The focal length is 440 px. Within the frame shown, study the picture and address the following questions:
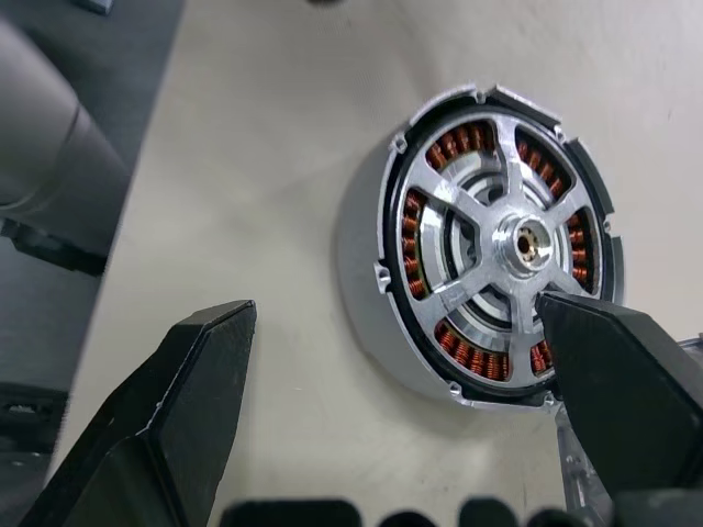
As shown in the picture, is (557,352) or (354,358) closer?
(557,352)

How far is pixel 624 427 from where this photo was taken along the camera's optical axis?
0.072m

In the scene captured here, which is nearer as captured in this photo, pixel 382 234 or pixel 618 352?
pixel 618 352

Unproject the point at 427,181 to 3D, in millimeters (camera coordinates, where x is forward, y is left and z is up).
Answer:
(119, -23, 22)

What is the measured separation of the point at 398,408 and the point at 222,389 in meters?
0.069

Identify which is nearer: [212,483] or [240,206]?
[212,483]

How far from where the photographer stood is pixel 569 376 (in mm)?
88

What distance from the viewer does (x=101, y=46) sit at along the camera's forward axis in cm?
82.8

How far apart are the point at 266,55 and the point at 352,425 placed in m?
0.120

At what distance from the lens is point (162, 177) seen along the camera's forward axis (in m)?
0.119

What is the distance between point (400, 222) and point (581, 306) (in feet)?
0.157

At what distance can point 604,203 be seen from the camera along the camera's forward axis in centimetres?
14.5

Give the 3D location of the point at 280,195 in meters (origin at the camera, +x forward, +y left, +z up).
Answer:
(0.132, 0.020, 0.020)

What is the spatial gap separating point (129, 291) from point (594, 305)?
0.106m

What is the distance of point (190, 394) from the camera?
0.066m

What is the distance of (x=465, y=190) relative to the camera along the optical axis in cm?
12.6

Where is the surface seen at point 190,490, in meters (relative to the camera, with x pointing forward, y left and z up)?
(0.065, 0.024, -0.035)

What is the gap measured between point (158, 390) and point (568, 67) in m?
0.240

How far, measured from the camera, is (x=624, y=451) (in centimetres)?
7.2

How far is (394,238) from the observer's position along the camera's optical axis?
112 mm
